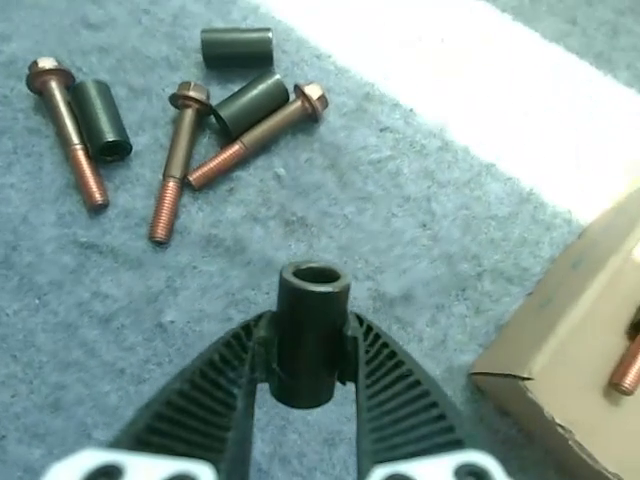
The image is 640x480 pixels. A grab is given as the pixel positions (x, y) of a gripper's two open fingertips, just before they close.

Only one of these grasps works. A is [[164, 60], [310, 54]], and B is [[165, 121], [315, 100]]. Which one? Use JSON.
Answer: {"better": "A", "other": "misses"}

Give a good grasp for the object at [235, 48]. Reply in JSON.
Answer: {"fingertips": [[174, 60], [301, 50]]}

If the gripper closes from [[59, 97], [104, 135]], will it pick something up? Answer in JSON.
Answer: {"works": false, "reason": "too_narrow"}

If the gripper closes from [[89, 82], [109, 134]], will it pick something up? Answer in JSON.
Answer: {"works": false, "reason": "too_narrow"}

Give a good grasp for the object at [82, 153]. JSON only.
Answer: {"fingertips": [[38, 152], [146, 104]]}

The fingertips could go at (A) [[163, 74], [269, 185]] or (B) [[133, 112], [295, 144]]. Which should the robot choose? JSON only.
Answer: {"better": "A", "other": "slips"}

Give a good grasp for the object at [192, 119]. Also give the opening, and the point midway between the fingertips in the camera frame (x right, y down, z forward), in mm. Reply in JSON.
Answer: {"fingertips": [[150, 80], [289, 178]], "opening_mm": 84, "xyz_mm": [-54, -54, 216]}

